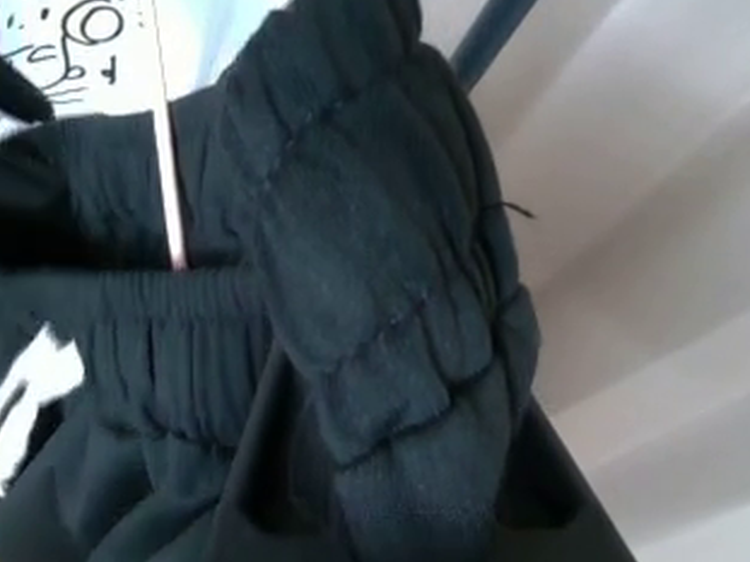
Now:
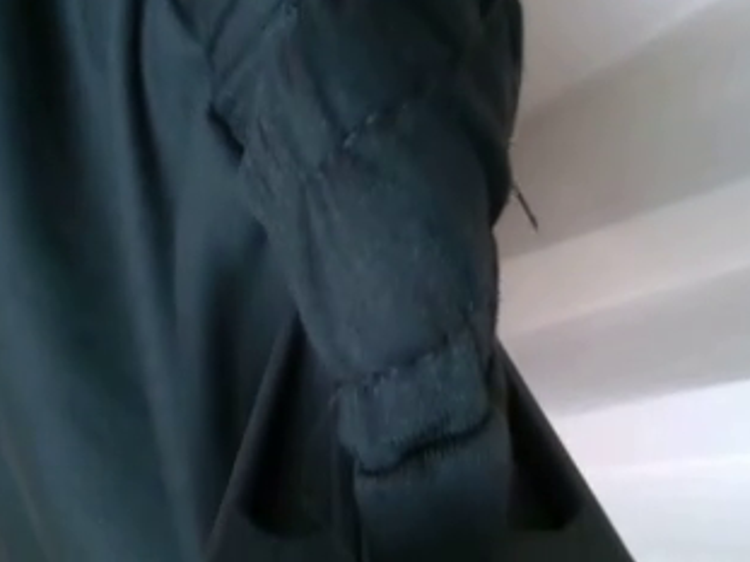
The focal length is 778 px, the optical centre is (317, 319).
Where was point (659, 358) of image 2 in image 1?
[701, 481]
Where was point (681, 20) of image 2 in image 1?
[629, 212]
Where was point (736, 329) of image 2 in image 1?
out of view
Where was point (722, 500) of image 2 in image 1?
out of view
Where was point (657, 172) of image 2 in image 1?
[647, 329]
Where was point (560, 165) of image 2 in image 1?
[567, 334]
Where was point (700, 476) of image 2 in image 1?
out of view
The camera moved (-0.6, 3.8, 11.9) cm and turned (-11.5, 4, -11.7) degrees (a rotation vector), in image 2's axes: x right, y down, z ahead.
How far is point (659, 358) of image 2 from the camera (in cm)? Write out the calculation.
Same point in image 1: (701, 481)
Lens distortion: small
Without the rotation = (701, 481) rotated by (11.5, -4, 11.7) degrees = (603, 386)
Disparity in x = 603 - 659 = -56 px
Pixels from centre = 603 - 317 = 286 px
Depth = (focal length * move right - pixels from centre * move ahead) / disparity = (778 * (-0.6) - 286 * 11.9) / (-56) = (-466.8 - 3403.4) / (-56) = -3870.2 / (-56) = 69.1 cm
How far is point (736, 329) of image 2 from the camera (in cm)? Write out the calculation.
Same point in image 1: out of view, so can't triangulate
Estimated depth ~ 62.7 cm
